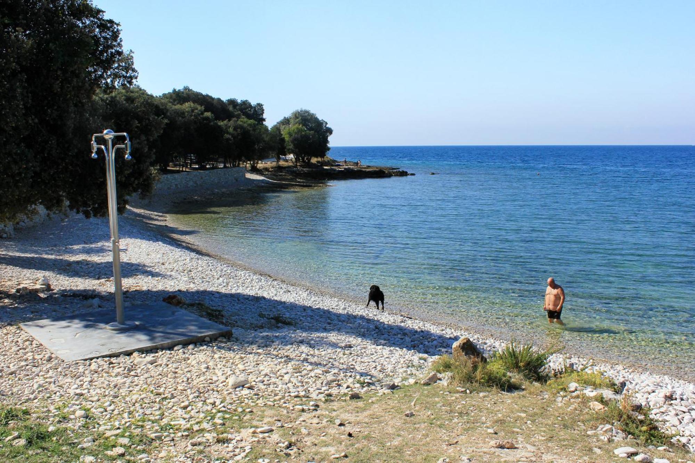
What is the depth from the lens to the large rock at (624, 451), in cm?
623.8
